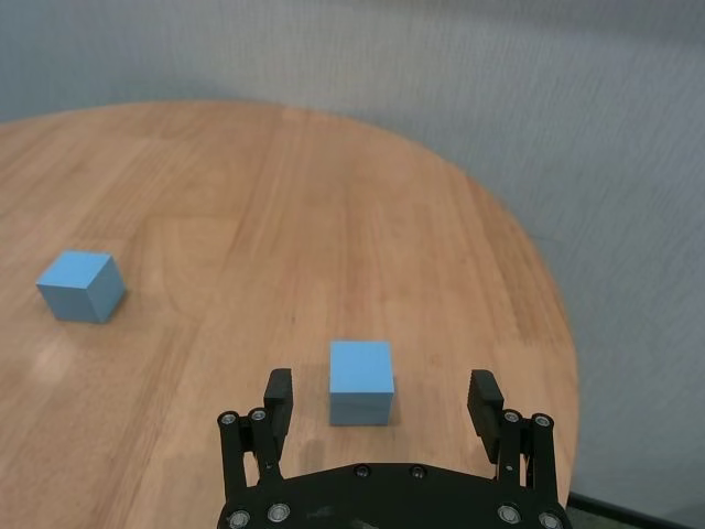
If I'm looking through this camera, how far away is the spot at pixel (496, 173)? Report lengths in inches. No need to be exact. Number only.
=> 20
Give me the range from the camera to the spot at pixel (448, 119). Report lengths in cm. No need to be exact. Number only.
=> 48
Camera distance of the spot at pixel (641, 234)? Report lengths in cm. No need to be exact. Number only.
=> 50
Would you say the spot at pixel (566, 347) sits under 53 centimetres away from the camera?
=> Yes
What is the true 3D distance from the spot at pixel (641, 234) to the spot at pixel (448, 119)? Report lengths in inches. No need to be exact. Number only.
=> 10
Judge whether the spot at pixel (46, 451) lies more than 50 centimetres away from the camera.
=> No
